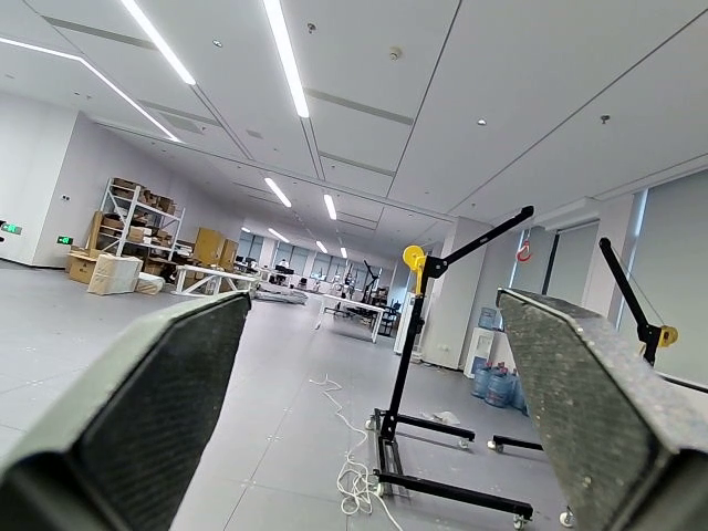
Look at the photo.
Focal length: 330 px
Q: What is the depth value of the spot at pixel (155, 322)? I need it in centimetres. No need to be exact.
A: 7 centimetres, roughly.
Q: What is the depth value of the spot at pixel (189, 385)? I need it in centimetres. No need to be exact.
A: 7 centimetres, roughly.
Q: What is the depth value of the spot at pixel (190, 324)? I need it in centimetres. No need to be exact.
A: 7 centimetres, roughly.
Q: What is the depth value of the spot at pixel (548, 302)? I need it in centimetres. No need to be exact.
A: 8 centimetres, roughly.
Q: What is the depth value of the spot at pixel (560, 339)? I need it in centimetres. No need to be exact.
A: 7 centimetres, roughly.
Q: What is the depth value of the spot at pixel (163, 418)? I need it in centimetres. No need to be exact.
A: 6 centimetres, roughly.
